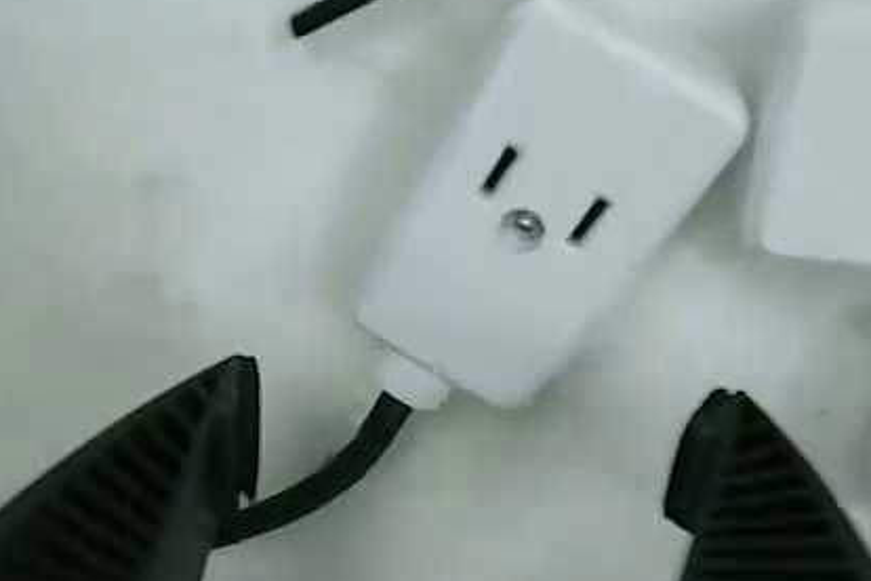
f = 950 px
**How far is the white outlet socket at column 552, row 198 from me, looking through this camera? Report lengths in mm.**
128 mm

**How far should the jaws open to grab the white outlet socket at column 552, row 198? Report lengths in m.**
0.031 m

